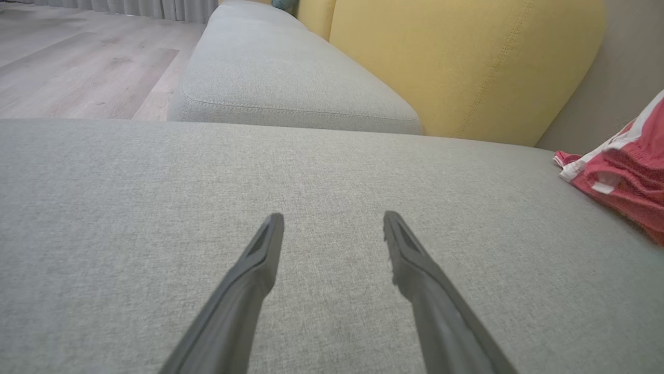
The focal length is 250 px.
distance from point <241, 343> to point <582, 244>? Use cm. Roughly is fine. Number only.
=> 32
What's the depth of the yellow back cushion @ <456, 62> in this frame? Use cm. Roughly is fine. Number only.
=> 56
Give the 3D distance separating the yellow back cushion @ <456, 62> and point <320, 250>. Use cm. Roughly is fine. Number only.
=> 60
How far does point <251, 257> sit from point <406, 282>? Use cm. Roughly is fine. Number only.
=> 5
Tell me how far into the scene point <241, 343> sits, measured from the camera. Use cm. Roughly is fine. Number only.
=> 6
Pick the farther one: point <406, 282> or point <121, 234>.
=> point <121, 234>
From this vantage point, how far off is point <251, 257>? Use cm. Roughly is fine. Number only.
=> 8
